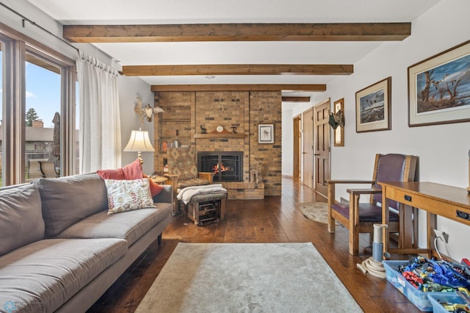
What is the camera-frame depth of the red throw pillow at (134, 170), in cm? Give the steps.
Edge pixels: (121, 169), (142, 169)
Actual size across the line of sight ≈ 24.4 cm
Size in the image = 142 - 121 = 21 px
Focal length ≈ 240 px
Depth = focal length * actual size / size in the image = 240 * 24.4 / 21 = 278.9 cm
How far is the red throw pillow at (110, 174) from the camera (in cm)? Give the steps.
Edge pixels: (97, 174), (124, 174)
Actual size across the line of sight ≈ 29.1 cm
Size in the image = 124 - 97 = 27 px
Depth = focal length * actual size / size in the image = 240 * 29.1 / 27 = 258.7 cm
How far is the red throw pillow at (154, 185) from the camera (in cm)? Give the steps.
Edge pixels: (144, 174), (153, 196)
Actual size across the line of sight ≈ 28.0 cm
Size in the image = sqrt((153 - 144)^2 + (196 - 174)^2) = 24 px
Depth = focal length * actual size / size in the image = 240 * 28.0 / 24 = 280.0 cm
